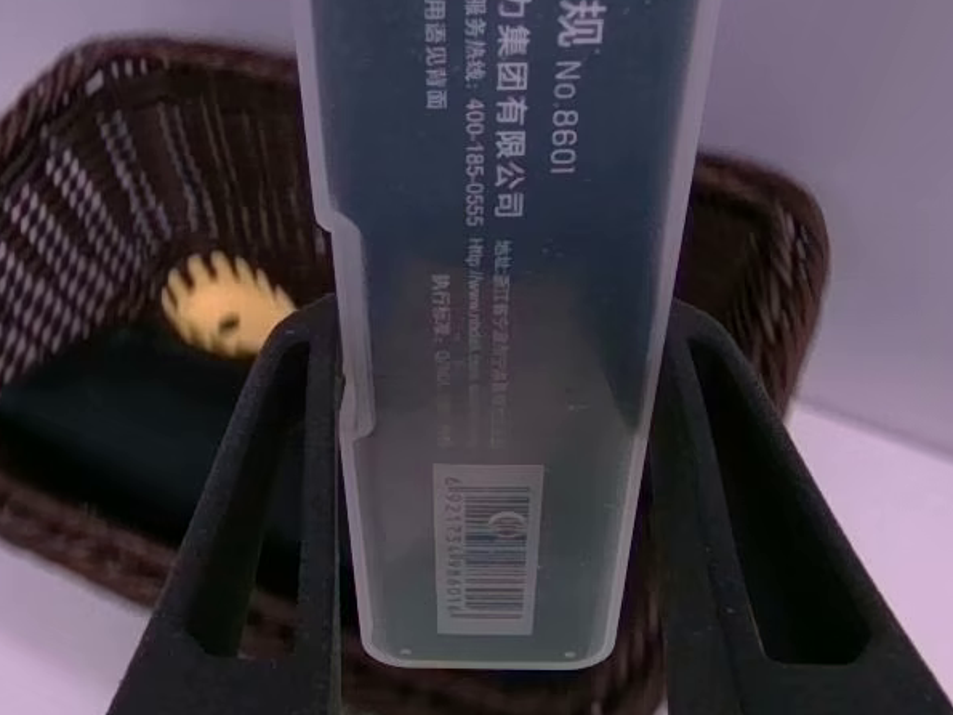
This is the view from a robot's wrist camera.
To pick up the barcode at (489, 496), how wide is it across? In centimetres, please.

1.2 cm

